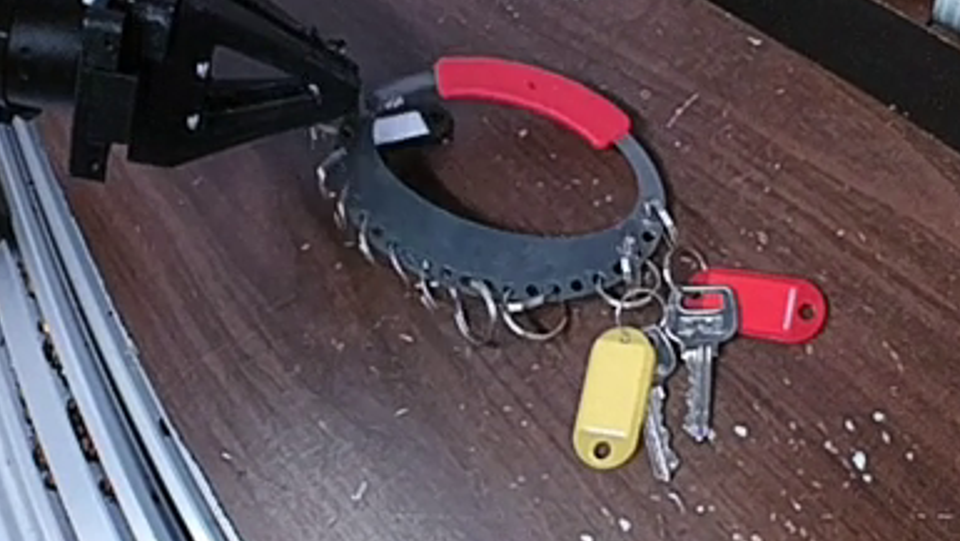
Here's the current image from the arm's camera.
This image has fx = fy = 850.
Is the yellow-tagged key near (614, 395) broader than 1 centimeter?

Yes.

In the wrist camera image, which vertical direction is the yellow-tagged key near (614, 395) from the red-tagged key near (754, 305)? Reply with down or up.

Down.

